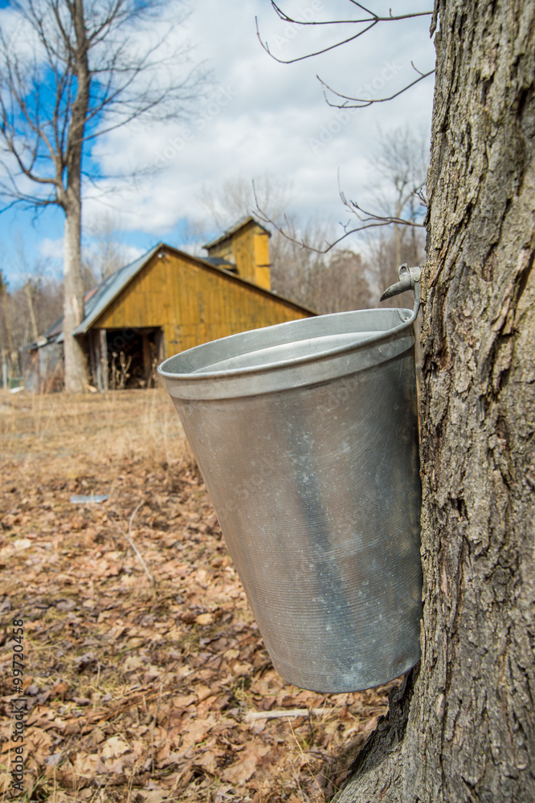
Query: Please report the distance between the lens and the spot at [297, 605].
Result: Somewhere near 58.2 centimeters.
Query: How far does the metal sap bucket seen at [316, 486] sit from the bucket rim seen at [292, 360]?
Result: That's roughly 11.4 centimeters.
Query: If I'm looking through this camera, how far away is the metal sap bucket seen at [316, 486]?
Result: That's 56.8 centimeters.
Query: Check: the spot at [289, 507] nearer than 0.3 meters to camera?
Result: no
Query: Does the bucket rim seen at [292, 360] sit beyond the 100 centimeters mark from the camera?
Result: no
